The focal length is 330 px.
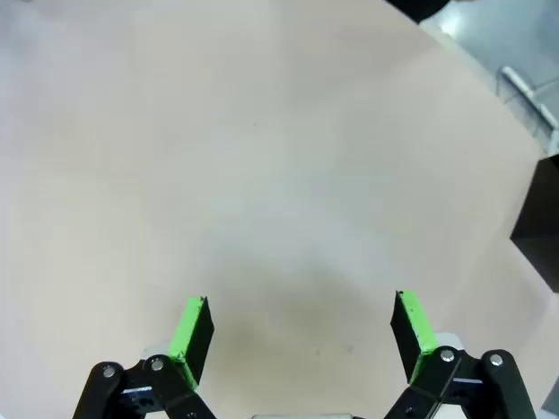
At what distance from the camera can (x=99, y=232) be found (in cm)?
23.5

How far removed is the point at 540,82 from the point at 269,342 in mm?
2162

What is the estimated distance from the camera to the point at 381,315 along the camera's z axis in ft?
0.825

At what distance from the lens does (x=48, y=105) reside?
24.2 cm

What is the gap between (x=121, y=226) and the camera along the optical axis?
238 mm

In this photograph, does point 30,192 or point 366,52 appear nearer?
point 30,192

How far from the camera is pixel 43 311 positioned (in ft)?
0.723

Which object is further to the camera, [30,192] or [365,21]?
[365,21]

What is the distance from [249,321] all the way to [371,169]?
0.159 meters

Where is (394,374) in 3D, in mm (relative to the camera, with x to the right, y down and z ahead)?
(100, 143, 246)

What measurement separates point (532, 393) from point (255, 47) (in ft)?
1.603

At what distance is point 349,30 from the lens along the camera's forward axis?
0.283 meters

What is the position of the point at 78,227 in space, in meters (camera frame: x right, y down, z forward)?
(-0.166, 0.014, 0.234)

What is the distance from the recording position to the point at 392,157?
0.269 metres

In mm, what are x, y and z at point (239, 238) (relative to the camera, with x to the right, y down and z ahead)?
(-31, 22, 247)

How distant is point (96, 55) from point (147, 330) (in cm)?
25.4

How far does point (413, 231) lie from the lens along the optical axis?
263 mm

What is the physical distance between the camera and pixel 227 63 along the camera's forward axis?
0.264 m

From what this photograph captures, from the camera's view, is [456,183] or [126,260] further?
[456,183]

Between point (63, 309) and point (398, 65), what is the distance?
0.377 metres

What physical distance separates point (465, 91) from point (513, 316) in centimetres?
24.1
